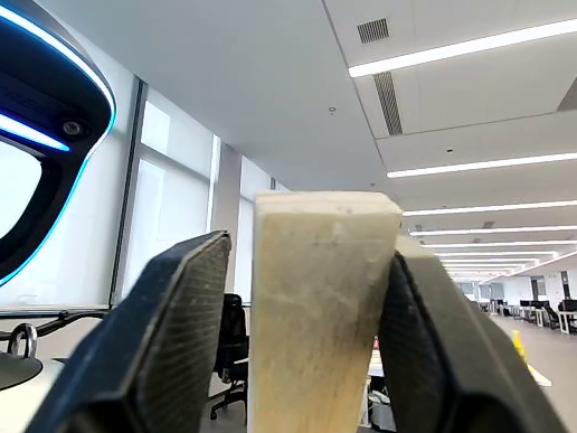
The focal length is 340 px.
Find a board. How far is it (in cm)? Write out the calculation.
Pixel: (324, 245)
Edge pixels: (251, 331), (373, 336)
Apparent size = sqrt((373 - 251)^2 + (336 - 331)^2) = 122 px
Actual size: about 3.0 cm
Depth = focal length * actual size / apparent size = 340 * 3.0 / 122 = 8.4 cm
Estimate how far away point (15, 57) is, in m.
0.139
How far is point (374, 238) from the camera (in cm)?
7.8
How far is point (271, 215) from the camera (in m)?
0.076
